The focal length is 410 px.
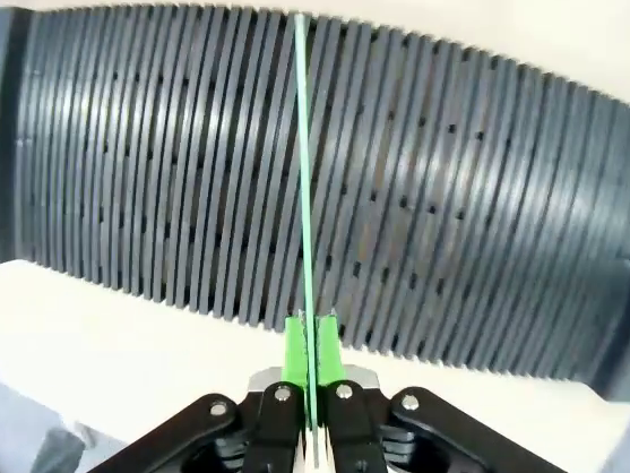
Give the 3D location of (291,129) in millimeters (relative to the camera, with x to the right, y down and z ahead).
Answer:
(-12, -56, 209)

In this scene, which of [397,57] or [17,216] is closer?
[397,57]

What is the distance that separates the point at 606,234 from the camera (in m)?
0.200

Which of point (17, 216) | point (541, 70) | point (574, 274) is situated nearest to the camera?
point (541, 70)

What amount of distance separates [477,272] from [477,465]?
150mm

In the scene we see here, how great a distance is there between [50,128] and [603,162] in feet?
1.109

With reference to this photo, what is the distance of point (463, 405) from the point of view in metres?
0.241

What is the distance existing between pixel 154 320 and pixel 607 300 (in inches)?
11.54

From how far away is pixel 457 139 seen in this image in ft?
0.649

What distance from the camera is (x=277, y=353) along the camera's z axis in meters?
0.248

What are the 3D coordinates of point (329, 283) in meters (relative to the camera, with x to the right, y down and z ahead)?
(0.008, 0.026, 0.226)

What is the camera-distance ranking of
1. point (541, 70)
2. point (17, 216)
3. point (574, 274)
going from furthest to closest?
point (17, 216)
point (574, 274)
point (541, 70)

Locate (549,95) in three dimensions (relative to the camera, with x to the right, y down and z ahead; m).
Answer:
(0.126, -0.075, 0.186)

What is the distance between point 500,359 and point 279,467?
19.4 centimetres

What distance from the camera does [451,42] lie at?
189mm

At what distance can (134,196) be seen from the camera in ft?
0.748

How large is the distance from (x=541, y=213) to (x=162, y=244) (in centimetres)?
21.8

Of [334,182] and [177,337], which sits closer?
[334,182]

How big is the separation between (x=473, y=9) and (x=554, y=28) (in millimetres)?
54

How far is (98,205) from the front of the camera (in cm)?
23.0

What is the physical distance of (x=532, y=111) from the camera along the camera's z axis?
19.0cm

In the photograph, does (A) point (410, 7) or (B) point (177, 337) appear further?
(B) point (177, 337)

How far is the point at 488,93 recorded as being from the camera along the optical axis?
0.627ft
